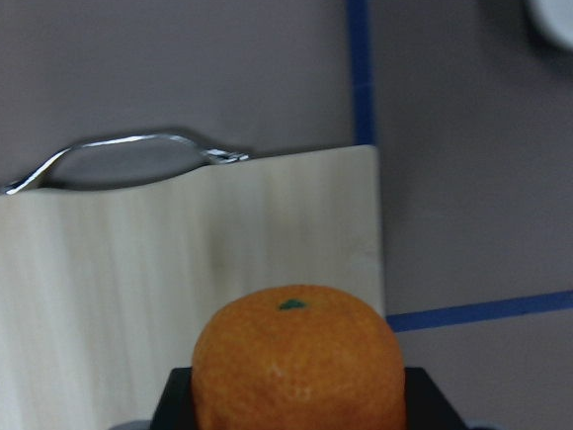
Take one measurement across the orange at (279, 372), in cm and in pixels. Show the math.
Physical size ≈ 6.5 cm
Edges: (193, 372), (403, 372)
Size in pixels = 403 - 193 = 210 px
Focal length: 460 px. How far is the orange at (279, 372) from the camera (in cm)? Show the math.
Distance = focal length × physical size / size in pixels = 460 × 6.5 / 210 = 14.2 cm
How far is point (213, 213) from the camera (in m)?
0.214
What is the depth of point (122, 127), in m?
0.221
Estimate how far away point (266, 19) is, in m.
0.212
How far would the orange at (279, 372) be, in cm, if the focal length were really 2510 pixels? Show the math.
Distance = focal length × physical size / size in pixels = 2510 × 6.5 / 210 = 77.7 cm
